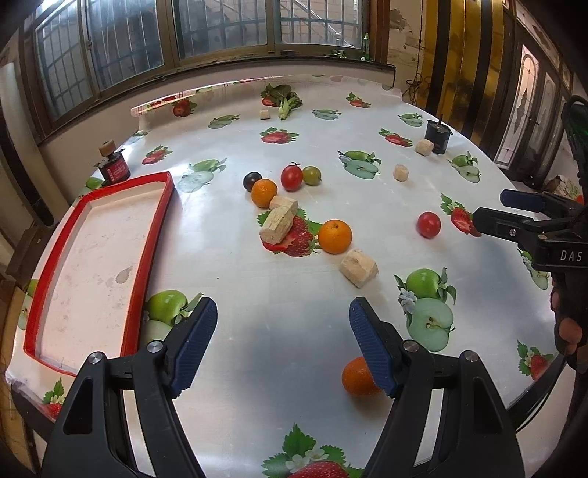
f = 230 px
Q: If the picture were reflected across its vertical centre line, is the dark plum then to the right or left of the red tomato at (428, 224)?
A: Right
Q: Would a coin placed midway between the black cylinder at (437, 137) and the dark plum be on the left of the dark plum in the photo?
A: No
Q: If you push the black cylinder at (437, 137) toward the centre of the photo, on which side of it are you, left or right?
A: Right
